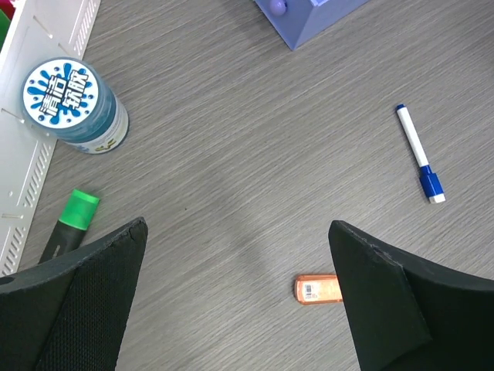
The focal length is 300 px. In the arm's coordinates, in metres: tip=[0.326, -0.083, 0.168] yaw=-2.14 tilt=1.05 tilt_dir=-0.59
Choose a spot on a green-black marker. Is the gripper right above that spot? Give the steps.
Green-black marker: pixel (74, 220)
Going straight down, the gripper lands at: (236, 233)
Offset right in the image ≈ -0.150 m
Offset up in the image ≈ 0.011 m
Image right, in the arm's axes = (cos(yaw), sin(yaw)) = (cos(-2.14), sin(-2.14)) = (-0.539, -0.842)
Image up, in the arm's axes = (-sin(yaw), cos(yaw)) = (0.842, -0.539)
Move = offset right · image right + offset up · image up = -0.150 · (-0.539, -0.842) + 0.011 · (0.842, -0.539) = (0.090, 0.120) m
Target = tip + move = (0.326, -0.083) + (0.090, 0.120) = (0.416, 0.037) m
Length of the move = √(0.090² + 0.120²) = 0.150 m
Lined up (within 0.02 m)? 0.150 ≥ 0.02, so no
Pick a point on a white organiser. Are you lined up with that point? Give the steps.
White organiser: pixel (49, 28)
Going straight down, the gripper lands at: (236, 233)
Offset right in the image ≈ -0.165 m
Offset up in the image ≈ 0.173 m
Image right, in the arm's axes = (cos(yaw), sin(yaw)) = (cos(-2.14), sin(-2.14)) = (-0.539, -0.842)
Image up, in the arm's axes = (-sin(yaw), cos(yaw)) = (0.842, -0.539)
Move = offset right · image right + offset up · image up = -0.165 · (-0.539, -0.842) + 0.173 · (0.842, -0.539) = (0.235, 0.046) m
Target = tip + move = (0.326, -0.083) + (0.235, 0.046) = (0.561, -0.037) m
Length of the move = √(0.235² + 0.046²) = 0.239 m
Lined up (within 0.02 m)? 0.239 ≥ 0.02, so no
